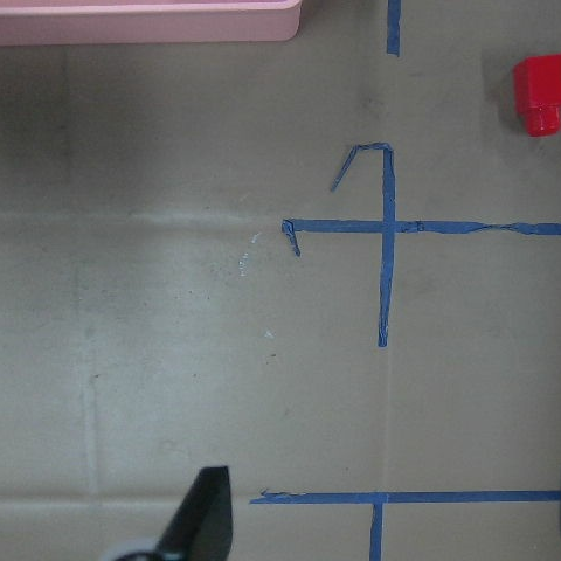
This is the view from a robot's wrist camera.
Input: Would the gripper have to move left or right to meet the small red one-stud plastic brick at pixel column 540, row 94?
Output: right
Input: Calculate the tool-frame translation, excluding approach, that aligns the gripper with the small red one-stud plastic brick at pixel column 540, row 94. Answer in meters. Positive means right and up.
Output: (0.128, 0.175)
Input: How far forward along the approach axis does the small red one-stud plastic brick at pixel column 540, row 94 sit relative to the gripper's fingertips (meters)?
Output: 0.262
